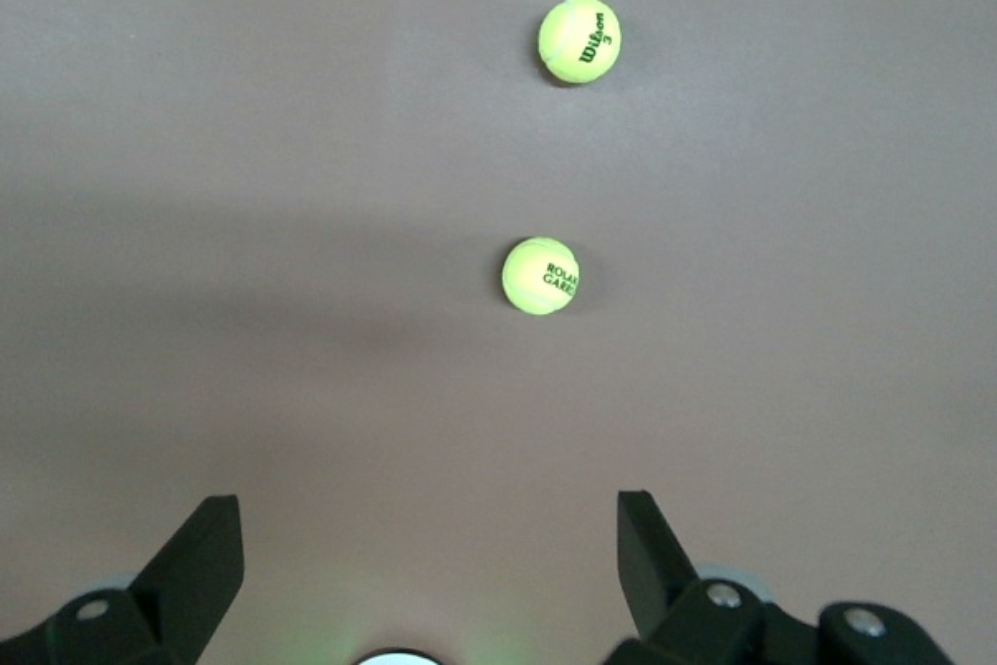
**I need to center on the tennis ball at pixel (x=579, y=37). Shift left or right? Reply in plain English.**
In the photo, the tennis ball at pixel (x=579, y=37) is found to the right of the gripper.

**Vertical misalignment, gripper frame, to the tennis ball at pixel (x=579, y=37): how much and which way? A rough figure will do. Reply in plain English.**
In the eye-in-hand camera, the up/down gap between the gripper's aim and the tennis ball at pixel (x=579, y=37) is 20 cm up.

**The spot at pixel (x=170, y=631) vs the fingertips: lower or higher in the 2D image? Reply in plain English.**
In the 2D image, the spot at pixel (x=170, y=631) appears lower than the fingertips.

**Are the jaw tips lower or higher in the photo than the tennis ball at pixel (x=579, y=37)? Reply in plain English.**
In the photo, the jaw tips appear lower than the tennis ball at pixel (x=579, y=37).

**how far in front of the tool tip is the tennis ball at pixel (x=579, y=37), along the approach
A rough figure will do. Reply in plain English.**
The gripper's remaining advance to be level with the tennis ball at pixel (x=579, y=37) is 37 cm.

